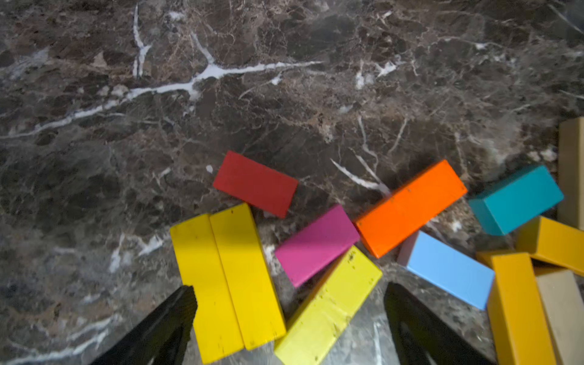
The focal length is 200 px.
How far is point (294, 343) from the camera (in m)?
0.14
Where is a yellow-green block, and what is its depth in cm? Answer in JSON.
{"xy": [328, 304], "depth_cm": 14.8}
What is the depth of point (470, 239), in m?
0.17
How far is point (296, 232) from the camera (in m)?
0.17
